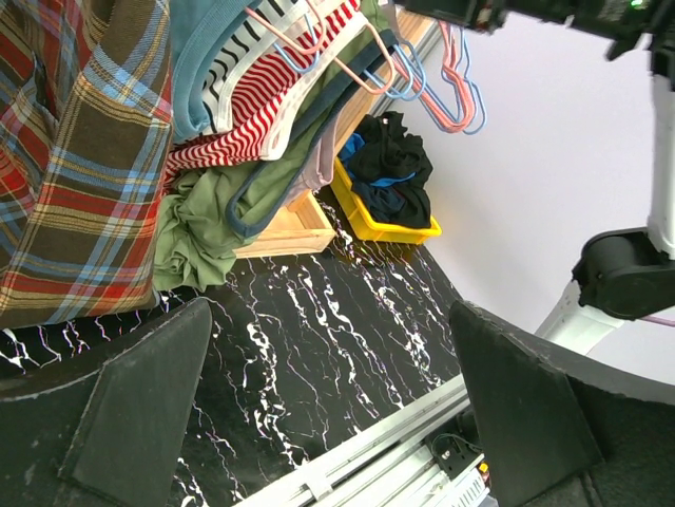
**Is the spot at (66,486) nearer the camera than the spot at (8,358), or is it the reverse? Answer in a sentence.**
Of the spot at (66,486) and the spot at (8,358), the lower depth value goes to the spot at (66,486).

**How far is the spot at (448,256) from me, looking through this camera (mm)? Answer in a sentence.**
From the viewpoint of this photo, the spot at (448,256) is 1019 millimeters away.

**What distance is the spot at (587,277) from the camera at (mm)? Answer in a sentence.**
The spot at (587,277) lies at roughly 474 millimeters from the camera.

**How far is the spot at (426,241) from where the picture was taken (mm)? Answer in a sentence.**
The camera is separated from the spot at (426,241) by 1054 millimeters.

**The spot at (537,471) vs the spot at (597,201): is the first one nearer the camera? Return a boolean.**
true

